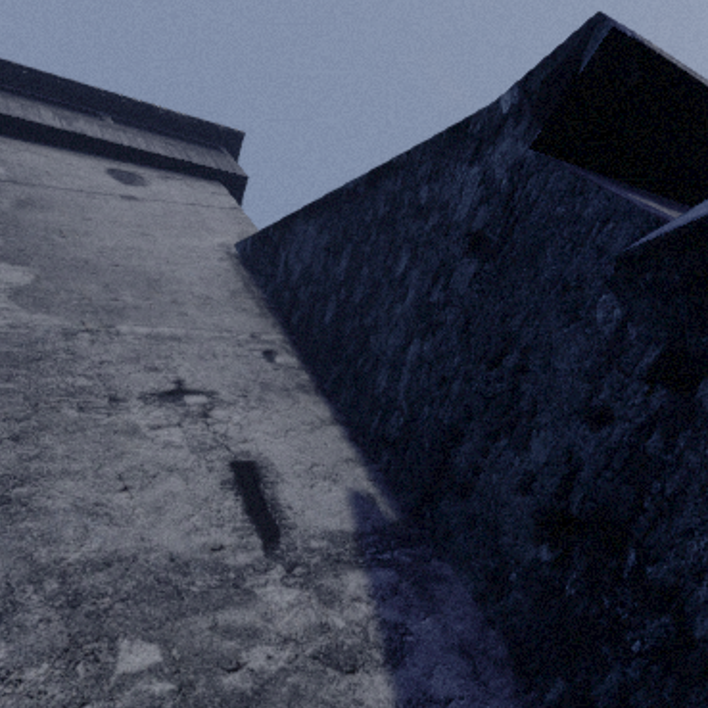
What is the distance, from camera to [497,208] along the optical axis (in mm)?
3622

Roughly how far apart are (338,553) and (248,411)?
1.42m

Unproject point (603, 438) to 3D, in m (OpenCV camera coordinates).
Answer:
(1.23, 0.42, 2.92)

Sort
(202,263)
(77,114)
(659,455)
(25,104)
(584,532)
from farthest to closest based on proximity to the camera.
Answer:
(77,114), (25,104), (202,263), (584,532), (659,455)

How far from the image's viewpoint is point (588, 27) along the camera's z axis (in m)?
3.13

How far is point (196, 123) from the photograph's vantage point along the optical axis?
10.6 meters

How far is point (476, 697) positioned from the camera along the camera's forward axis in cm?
308

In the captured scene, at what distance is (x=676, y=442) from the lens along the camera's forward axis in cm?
260

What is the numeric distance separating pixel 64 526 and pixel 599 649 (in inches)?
109

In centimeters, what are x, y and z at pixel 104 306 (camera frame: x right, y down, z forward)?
(-206, -40, 531)

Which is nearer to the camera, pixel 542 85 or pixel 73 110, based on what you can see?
pixel 542 85

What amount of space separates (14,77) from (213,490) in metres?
8.21

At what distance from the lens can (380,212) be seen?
15.5 feet

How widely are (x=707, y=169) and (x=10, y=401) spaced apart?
4780 mm

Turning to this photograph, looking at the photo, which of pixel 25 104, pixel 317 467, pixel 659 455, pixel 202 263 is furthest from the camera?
pixel 25 104

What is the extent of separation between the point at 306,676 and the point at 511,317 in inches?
85.1

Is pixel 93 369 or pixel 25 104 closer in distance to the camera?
pixel 93 369

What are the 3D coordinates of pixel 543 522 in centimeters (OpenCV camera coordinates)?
(103, 91, 322)

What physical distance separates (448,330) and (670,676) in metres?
2.24

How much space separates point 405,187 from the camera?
4.45 metres

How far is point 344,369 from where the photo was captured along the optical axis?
16.8 feet

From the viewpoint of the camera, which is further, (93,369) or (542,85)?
(93,369)

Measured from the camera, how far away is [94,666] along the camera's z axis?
8.76 feet
